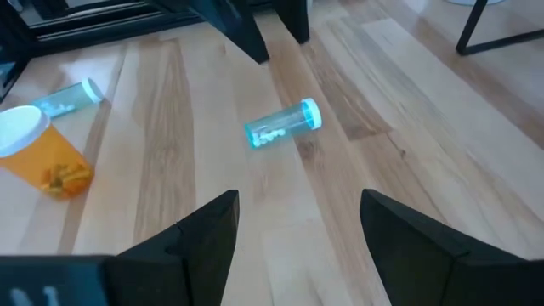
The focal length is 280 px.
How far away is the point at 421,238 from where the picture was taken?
2.68 inches

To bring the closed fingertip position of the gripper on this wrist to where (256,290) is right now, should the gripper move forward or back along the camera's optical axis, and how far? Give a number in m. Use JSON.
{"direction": "forward", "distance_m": 0.056}

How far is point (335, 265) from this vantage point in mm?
170

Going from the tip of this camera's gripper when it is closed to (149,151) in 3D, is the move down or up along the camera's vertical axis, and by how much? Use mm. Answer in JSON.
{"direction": "up", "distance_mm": 21}

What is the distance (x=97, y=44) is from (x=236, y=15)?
1.037ft

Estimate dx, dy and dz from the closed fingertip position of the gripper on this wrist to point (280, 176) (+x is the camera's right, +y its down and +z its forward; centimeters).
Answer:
(-0.8, -0.1, 10.7)

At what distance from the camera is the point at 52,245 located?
0.20 metres

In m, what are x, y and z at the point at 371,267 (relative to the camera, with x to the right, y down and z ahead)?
(0.058, 0.069, 0.167)

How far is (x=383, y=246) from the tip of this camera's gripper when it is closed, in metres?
0.03

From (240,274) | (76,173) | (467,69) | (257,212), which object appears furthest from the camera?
(467,69)

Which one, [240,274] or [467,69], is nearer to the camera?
[240,274]

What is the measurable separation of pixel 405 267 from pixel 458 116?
0.21 m

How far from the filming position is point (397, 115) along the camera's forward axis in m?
0.24

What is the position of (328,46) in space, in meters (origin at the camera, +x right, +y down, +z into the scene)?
(0.062, -0.129, 0.328)

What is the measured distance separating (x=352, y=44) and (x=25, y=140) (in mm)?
319

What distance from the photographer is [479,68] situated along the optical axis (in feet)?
0.90

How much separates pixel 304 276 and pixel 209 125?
0.531ft

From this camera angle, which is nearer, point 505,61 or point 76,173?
point 76,173

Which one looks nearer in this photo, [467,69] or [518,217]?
[518,217]

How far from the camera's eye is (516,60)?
0.896ft

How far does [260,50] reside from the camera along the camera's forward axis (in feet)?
0.70

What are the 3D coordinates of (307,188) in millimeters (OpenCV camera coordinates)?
(23, 25, 207)

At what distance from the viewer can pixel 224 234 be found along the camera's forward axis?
0.274 ft

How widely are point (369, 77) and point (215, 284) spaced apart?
10.27 inches

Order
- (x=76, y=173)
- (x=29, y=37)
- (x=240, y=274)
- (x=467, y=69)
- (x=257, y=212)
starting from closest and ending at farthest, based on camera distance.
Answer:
(x=240, y=274) → (x=257, y=212) → (x=76, y=173) → (x=467, y=69) → (x=29, y=37)

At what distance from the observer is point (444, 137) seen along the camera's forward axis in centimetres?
22.3

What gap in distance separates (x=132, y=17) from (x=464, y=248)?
19.06 inches
